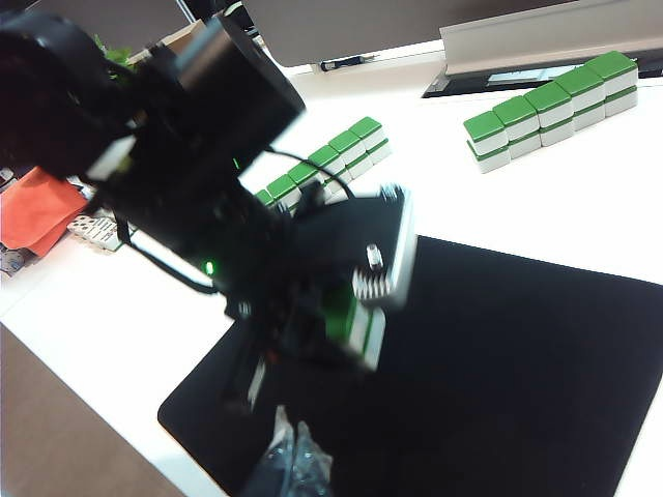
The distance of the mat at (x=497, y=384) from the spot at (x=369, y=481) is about 11.1 centimetres.
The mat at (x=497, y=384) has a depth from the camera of 33.2 centimetres.
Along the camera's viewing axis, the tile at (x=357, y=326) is 32.5 centimetres out.
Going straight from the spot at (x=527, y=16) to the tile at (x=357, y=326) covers 50.5 centimetres.
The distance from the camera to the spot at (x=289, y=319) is 27.3 centimetres.
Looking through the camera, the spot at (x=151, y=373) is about 51.1 centimetres away.
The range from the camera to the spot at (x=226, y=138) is 23.4 centimetres.
